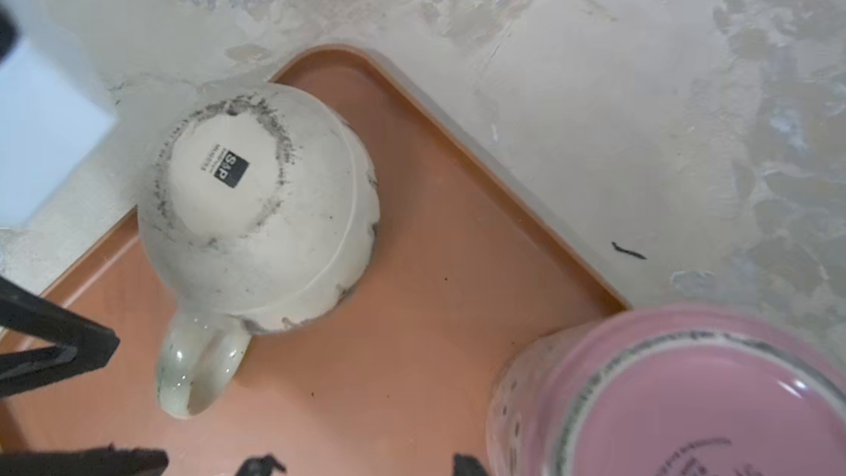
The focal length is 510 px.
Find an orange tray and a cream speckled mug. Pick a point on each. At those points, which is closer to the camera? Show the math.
Orange tray: at (361, 394), depth ≈ 24.4 cm
Cream speckled mug: at (260, 205), depth ≈ 18.1 cm
Compare the depths: 18.1 < 24.4
Answer: cream speckled mug
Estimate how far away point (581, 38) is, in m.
0.278
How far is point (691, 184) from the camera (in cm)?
24.9
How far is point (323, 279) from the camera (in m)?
0.189
